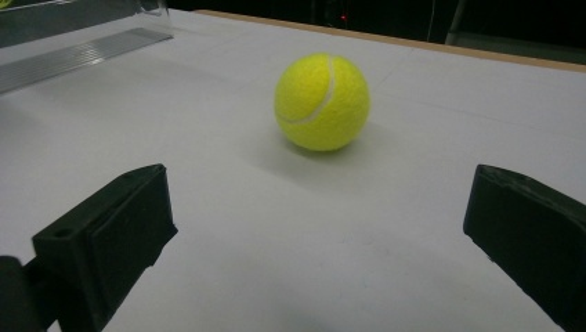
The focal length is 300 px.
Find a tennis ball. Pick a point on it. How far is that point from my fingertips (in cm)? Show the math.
Where the fingertips would meet: pixel (316, 183), depth ≈ 11.2 cm
Tennis ball: pixel (322, 100), depth ≈ 17.9 cm
Forward = object depth − fingertip depth = 17.9 − 11.2 = 6.7 cm
Right of the fingertips ≈ 0.9 cm
Down from the fingertips ≈ -4.5 cm
Distance = √(forward² + right² + down²) = √(6.7² + 0.9² + (-4.5)²) = 8.1 cm
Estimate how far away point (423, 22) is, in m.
1.395
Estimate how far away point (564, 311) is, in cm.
6.6
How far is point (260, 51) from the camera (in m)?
0.395
